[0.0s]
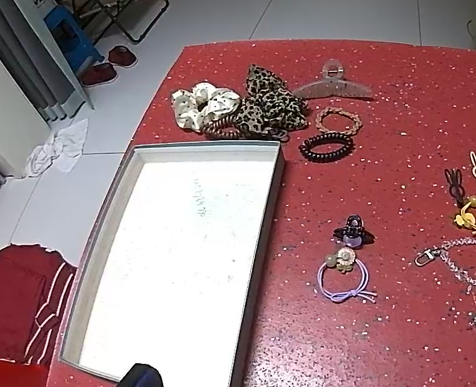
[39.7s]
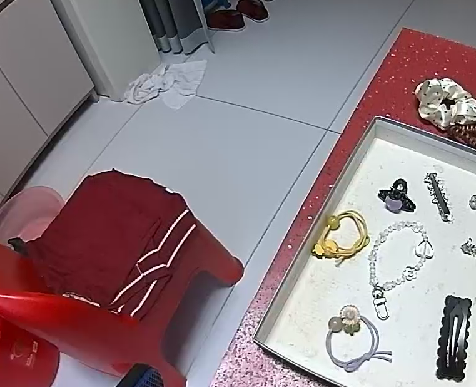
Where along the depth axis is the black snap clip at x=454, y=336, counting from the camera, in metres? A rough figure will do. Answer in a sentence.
From the viewpoint of this photo, the black snap clip at x=454, y=336 is 0.29 meters away.

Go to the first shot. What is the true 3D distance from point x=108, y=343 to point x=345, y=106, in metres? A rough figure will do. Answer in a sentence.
The 3D distance between point x=108, y=343 and point x=345, y=106 comes to 0.42 meters.

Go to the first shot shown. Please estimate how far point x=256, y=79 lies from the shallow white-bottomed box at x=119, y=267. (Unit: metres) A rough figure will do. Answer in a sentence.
Point x=256, y=79 and the shallow white-bottomed box at x=119, y=267 are 0.31 meters apart.

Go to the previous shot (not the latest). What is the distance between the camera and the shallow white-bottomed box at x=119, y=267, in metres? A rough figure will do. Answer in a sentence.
The shallow white-bottomed box at x=119, y=267 lies at roughly 0.45 meters from the camera.

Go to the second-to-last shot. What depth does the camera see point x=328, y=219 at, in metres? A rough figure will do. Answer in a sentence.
The estimated depth of point x=328, y=219 from the camera is 0.41 meters.

